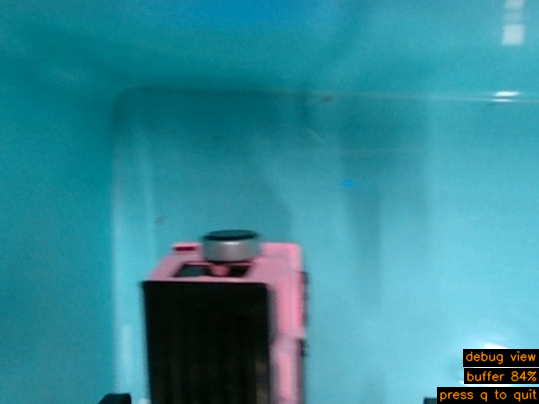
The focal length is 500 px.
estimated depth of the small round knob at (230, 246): 152 millimetres
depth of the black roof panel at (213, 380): 141 millimetres
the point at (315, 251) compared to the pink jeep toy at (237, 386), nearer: the pink jeep toy at (237, 386)
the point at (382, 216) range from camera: 190 millimetres
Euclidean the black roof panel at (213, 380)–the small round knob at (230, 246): 39 millimetres
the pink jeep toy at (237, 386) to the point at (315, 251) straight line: 71 millimetres
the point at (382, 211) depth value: 190 millimetres
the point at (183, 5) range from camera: 128 millimetres
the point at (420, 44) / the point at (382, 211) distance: 69 millimetres
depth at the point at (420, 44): 141 millimetres
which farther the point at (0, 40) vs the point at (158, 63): the point at (158, 63)
